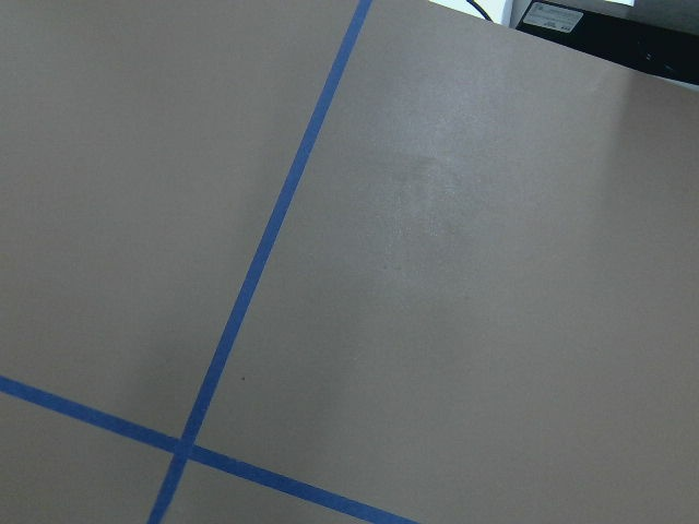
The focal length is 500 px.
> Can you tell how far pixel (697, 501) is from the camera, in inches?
14.3 in.
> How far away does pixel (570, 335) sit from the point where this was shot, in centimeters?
It's about 38.3 cm away.
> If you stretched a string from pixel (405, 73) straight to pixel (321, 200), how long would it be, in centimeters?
Approximately 13.2 cm.
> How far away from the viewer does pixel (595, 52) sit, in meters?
I'd estimate 0.525 m.
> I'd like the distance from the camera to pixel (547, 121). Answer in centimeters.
About 41.9 cm from the camera.
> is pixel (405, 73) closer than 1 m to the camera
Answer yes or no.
yes
